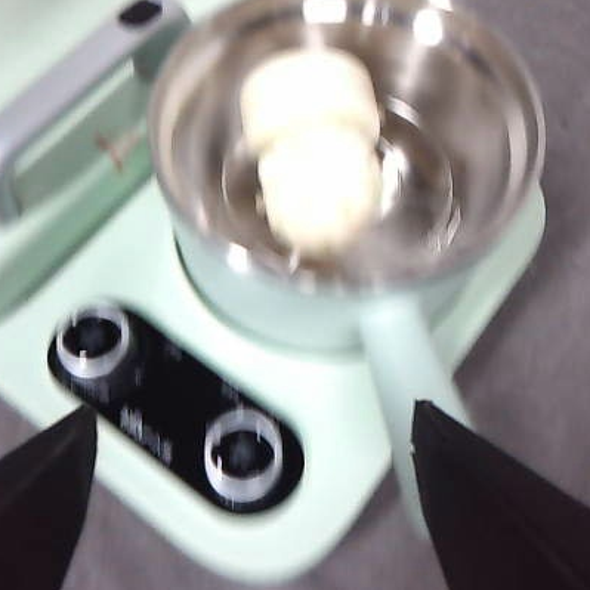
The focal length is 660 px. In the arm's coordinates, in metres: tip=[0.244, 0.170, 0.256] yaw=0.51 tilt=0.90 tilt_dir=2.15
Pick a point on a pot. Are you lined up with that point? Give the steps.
Pot: at (212, 259)
Going straight down, the gripper lands at: (284, 552)
Error right in the image: about -0.024 m
Error up in the image: about 0.095 m
Image right, in the arm's axes = (cos(yaw), sin(yaw)) = (cos(0.51), sin(0.51)) = (0.873, 0.488)
Image up, in the arm's axes = (-sin(yaw), cos(yaw)) = (-0.488, 0.873)
Move = error right * image right + error up * image up = -0.024 * (0.873, 0.488) + 0.095 * (-0.488, 0.873) = (-0.067, 0.071) m
Target = tip + move = (0.244, 0.170) + (-0.067, 0.071) = (0.177, 0.241) m
Length of the move = sqrt((-0.067)^2 + 0.071^2) = 0.098 m
Lined up (within 0.02 m)? 0.098 >= 0.02, so no
